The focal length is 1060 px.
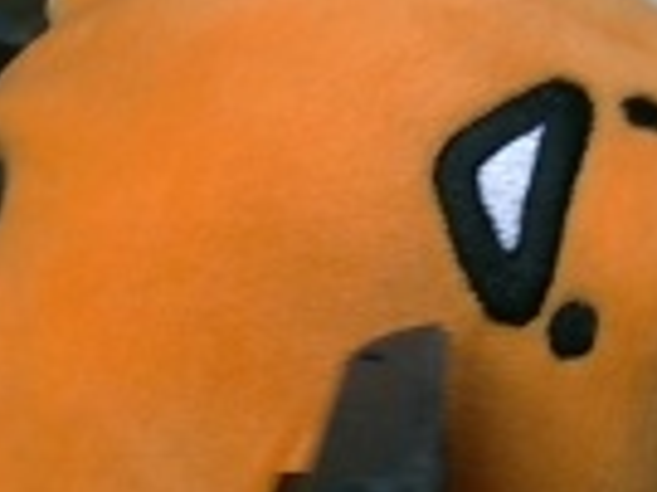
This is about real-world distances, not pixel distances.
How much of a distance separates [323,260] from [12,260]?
0.051 m

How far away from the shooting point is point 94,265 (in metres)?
0.125

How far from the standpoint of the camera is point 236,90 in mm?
108

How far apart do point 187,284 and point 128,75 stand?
0.026 meters

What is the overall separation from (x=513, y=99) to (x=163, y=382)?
1.62 inches

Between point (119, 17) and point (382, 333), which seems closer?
point (382, 333)

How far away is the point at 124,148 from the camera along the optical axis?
124mm

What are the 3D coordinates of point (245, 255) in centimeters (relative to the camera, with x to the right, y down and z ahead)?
(-0.7, 0.1, 9.7)

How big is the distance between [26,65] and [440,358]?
0.077 meters

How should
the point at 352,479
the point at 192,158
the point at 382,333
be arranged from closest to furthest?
1. the point at 352,479
2. the point at 382,333
3. the point at 192,158

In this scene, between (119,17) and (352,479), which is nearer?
(352,479)

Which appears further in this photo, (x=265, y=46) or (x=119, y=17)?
(x=119, y=17)

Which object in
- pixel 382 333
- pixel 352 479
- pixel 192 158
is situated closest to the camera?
pixel 352 479

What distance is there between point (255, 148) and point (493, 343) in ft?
0.092

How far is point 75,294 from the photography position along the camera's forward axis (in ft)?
0.413

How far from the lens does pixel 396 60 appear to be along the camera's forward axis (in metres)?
0.098

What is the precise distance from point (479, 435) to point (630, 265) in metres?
0.020

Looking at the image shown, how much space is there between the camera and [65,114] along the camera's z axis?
4.75 inches

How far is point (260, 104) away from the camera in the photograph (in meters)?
0.102

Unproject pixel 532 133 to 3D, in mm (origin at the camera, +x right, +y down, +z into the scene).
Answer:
(18, -10, 93)

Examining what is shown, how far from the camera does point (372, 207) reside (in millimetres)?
94

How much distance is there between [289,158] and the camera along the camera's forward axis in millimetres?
97

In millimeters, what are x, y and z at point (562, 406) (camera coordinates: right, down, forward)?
(20, 14, 89)
